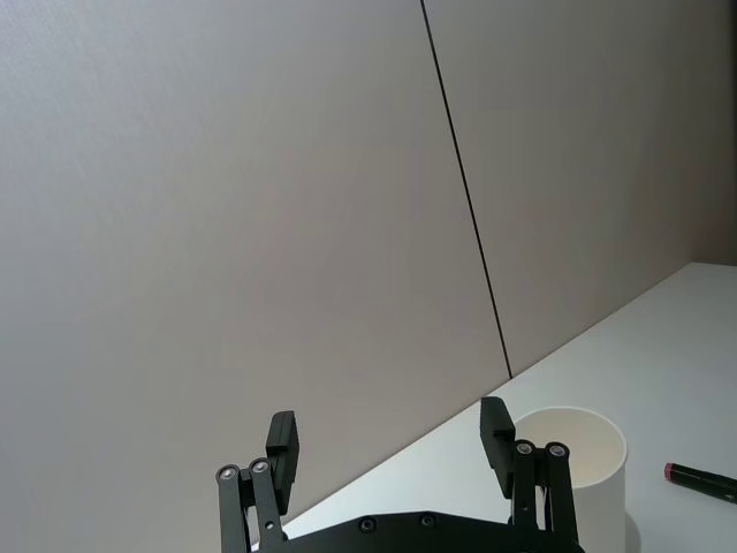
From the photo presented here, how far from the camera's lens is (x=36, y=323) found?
365mm

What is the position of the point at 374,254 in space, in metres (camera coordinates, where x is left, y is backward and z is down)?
(-0.005, -0.505, -0.018)

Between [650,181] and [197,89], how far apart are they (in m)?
0.67

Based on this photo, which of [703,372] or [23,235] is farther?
[703,372]

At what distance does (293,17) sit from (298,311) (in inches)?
11.27

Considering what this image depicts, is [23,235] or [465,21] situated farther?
[465,21]

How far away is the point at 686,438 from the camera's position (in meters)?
0.45

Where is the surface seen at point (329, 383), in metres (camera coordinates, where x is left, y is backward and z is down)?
(0.045, -0.500, 0.124)

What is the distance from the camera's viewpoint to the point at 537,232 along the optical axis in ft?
2.02

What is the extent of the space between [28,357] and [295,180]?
0.27m

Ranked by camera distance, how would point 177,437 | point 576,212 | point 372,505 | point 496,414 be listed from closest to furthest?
point 496,414
point 177,437
point 372,505
point 576,212

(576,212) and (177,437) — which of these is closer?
(177,437)

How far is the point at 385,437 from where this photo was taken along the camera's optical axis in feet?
1.79

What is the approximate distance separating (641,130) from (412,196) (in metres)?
0.42

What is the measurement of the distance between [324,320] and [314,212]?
0.379ft

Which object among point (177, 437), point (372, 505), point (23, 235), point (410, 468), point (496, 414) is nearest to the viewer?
point (496, 414)

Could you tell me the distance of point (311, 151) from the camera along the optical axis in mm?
454

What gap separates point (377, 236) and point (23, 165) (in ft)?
1.05

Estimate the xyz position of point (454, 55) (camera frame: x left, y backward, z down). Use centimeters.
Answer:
(-9.6, -51.6, -24.5)

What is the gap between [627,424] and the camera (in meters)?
0.49

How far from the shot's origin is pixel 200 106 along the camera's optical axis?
401 mm

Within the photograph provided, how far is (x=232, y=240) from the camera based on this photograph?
0.43 meters

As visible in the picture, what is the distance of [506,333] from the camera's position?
615 mm
